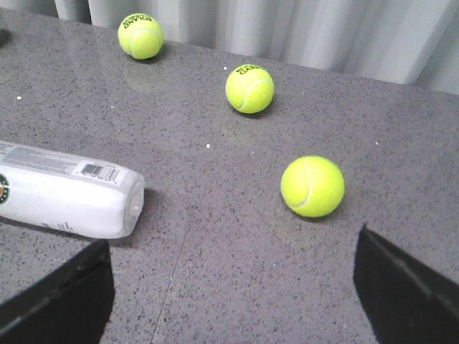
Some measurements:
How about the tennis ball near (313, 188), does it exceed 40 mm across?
yes
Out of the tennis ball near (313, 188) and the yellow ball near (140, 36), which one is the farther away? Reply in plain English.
Given the tennis ball near (313, 188) and the yellow ball near (140, 36), the farther one from the lens is the yellow ball.
